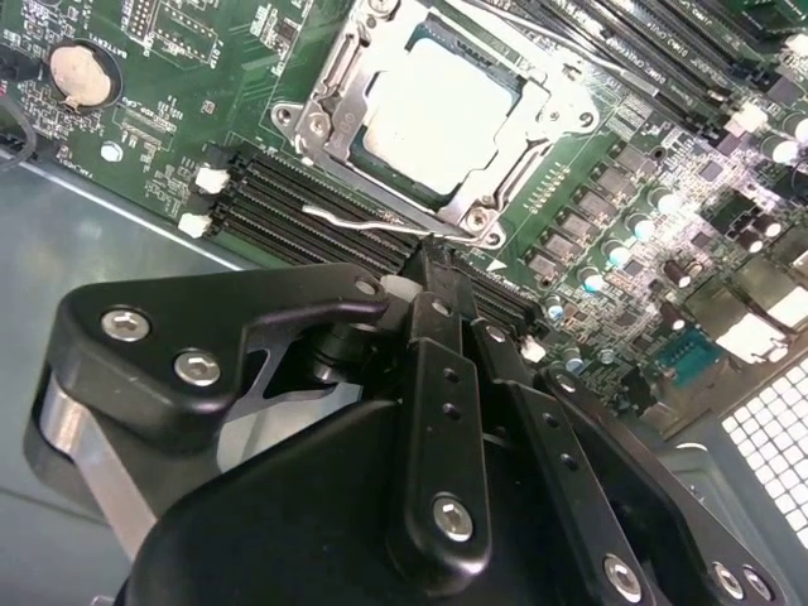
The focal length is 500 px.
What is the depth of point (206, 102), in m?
0.180
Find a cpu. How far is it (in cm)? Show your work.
Position in the image: (437, 112)
Edges: (384, 83), (492, 156)
Size in the image = √((492 - 384)² + (156 - 83)²) = 130 px
True size ≈ 4.6 cm
Depth = focal length × true size / size in the image = 500 × 4.6 / 130 = 17.7 cm
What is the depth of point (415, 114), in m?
0.173
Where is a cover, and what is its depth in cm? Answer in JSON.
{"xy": [557, 100], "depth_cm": 17.4}
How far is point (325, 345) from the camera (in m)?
0.106
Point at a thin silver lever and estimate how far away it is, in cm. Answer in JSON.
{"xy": [378, 225], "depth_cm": 20.1}
